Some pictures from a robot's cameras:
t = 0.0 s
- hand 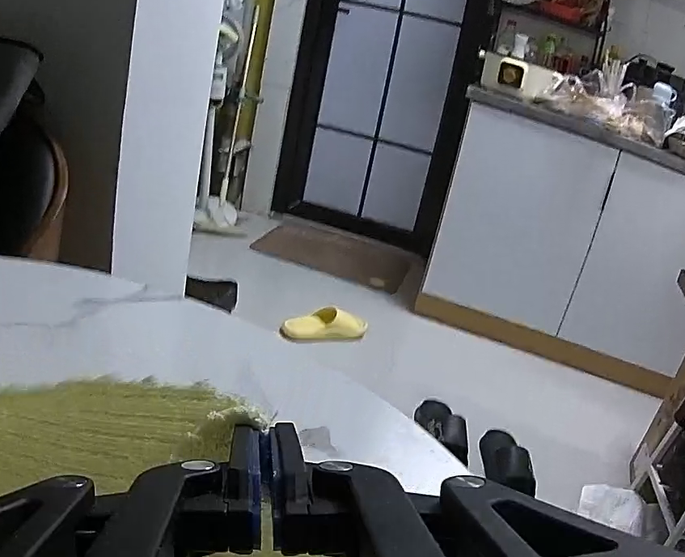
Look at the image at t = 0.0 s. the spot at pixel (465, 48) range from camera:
216 centimeters
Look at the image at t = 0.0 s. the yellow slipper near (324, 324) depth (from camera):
180 centimeters
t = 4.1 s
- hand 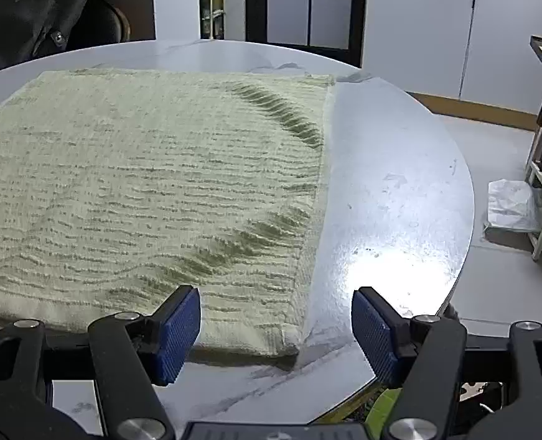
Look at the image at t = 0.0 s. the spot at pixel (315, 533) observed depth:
9 centimeters
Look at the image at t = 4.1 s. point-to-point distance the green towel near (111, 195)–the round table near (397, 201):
18 centimeters
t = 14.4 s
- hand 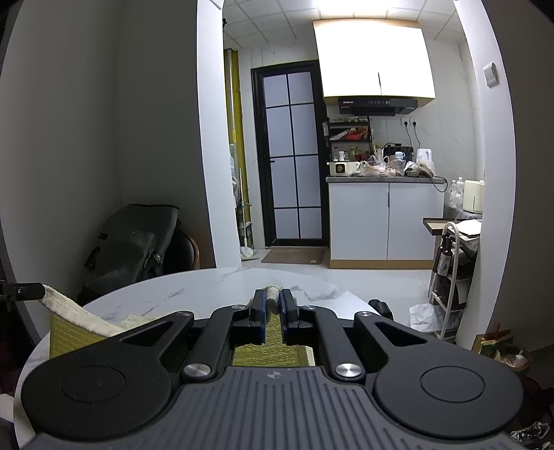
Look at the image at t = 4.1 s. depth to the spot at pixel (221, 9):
251 centimeters
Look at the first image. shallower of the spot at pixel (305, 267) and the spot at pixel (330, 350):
the spot at pixel (330, 350)
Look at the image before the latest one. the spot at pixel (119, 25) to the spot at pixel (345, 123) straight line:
67 centimeters
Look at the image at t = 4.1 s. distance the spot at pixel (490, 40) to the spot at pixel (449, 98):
35 centimeters
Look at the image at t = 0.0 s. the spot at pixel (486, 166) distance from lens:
178 centimeters
